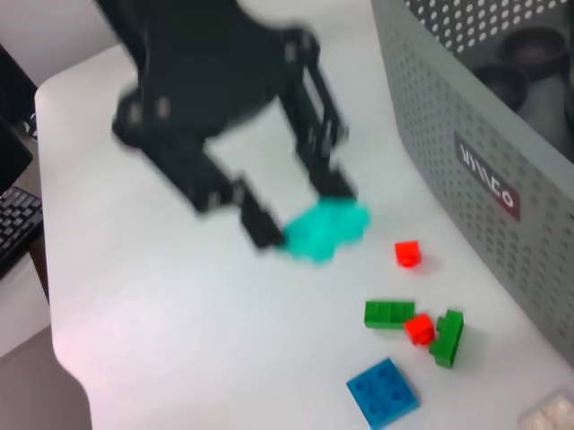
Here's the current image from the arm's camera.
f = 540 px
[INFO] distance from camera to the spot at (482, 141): 26.1 centimeters.
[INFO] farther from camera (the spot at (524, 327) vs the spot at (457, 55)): The spot at (457, 55).
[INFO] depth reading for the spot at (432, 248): 37.4 centimeters.
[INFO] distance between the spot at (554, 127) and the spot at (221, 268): 26.8 centimeters.
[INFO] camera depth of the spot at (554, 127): 40.1 centimeters.
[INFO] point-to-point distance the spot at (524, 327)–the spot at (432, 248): 7.7 centimeters.
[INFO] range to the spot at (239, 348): 37.2 centimeters.
